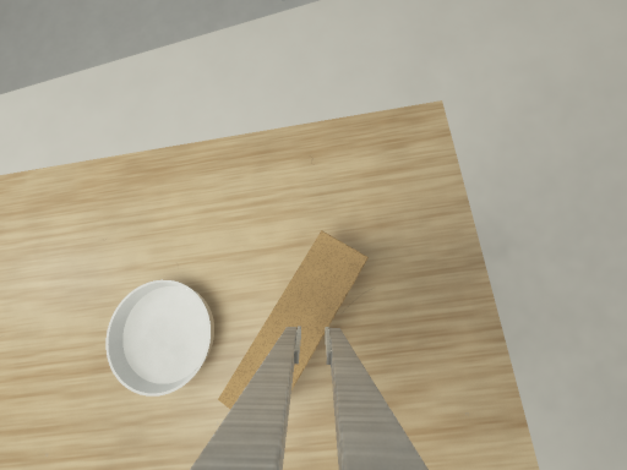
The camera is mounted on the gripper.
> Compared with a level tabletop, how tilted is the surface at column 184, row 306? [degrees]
0
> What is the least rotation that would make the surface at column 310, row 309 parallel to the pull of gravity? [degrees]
90
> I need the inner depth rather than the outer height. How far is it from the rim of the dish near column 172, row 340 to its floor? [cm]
1.2
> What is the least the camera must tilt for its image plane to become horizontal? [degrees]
13
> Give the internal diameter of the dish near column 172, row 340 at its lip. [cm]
8.6
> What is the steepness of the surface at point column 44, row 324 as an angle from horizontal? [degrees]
0
